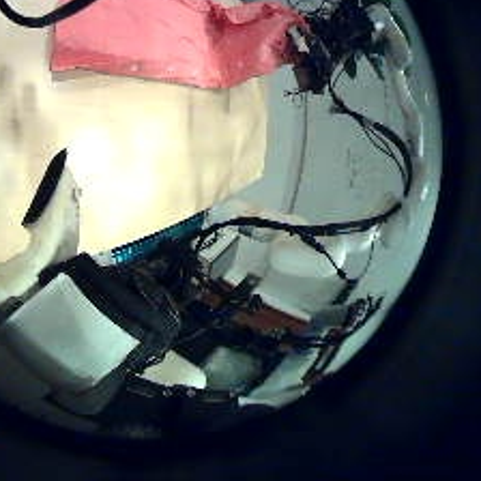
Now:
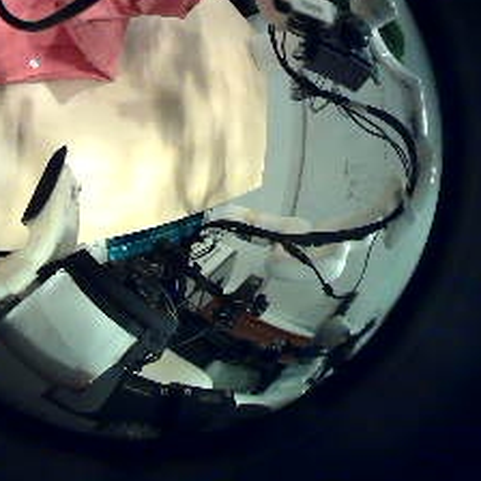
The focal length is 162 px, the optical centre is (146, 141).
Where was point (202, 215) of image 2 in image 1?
[203, 215]
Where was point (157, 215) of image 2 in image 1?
[158, 222]
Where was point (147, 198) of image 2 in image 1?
[146, 208]
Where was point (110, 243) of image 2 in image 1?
[114, 249]
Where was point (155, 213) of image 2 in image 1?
[156, 221]
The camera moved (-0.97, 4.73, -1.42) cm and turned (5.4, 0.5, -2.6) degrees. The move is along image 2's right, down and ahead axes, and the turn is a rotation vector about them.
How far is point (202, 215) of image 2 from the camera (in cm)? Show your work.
Same point in image 1: (203, 215)
Lens distortion: too large to triangulate
Estimated depth ≈ 48.1 cm
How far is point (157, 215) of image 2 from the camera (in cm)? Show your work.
Same point in image 1: (158, 222)
Lens distortion: too large to triangulate
Estimated depth ≈ 31.4 cm
